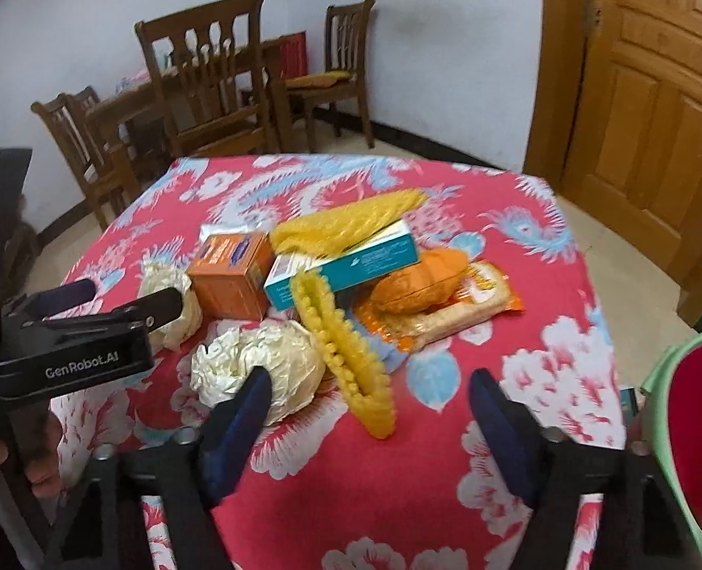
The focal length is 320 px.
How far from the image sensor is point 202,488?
59 mm

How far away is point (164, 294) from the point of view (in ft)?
0.516

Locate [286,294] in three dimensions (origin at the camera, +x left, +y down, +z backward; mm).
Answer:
(37, 5, -182)

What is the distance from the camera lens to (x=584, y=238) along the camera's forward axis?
105.5 centimetres

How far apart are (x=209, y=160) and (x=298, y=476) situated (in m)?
0.475

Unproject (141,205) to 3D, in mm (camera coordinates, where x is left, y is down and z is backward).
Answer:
(309, -116, -381)

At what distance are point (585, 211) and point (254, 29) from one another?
156.2 cm

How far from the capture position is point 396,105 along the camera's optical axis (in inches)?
61.15

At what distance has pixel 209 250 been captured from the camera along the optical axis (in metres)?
0.202

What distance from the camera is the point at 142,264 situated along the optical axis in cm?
28.0

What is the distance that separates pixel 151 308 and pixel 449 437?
0.170 meters

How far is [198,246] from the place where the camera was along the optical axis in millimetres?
287

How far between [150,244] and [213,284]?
0.182m

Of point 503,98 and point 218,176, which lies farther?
point 503,98

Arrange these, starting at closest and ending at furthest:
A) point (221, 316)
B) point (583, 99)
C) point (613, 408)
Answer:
1. point (613, 408)
2. point (221, 316)
3. point (583, 99)

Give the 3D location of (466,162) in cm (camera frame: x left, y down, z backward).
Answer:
(-55.3, -60.1, -138.7)

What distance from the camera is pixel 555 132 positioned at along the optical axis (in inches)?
38.64

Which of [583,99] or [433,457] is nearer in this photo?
[433,457]

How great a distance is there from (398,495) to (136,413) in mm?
173

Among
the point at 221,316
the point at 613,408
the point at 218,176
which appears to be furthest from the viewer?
the point at 218,176

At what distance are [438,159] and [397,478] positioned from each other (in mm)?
1645

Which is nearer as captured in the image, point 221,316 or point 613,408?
point 613,408

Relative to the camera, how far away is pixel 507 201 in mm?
297
